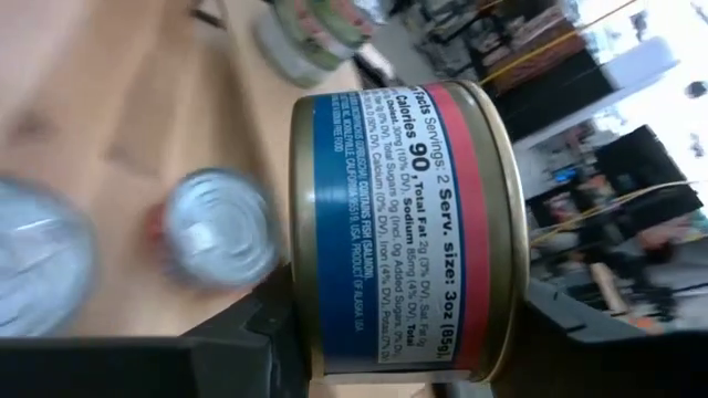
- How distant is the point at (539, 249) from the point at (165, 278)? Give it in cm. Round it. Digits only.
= 352
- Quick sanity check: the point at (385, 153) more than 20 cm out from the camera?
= nope
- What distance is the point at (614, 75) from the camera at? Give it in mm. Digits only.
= 3639
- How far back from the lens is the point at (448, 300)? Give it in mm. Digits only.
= 80
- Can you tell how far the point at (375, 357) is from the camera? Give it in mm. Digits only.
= 88
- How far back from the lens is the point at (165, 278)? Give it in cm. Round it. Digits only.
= 23
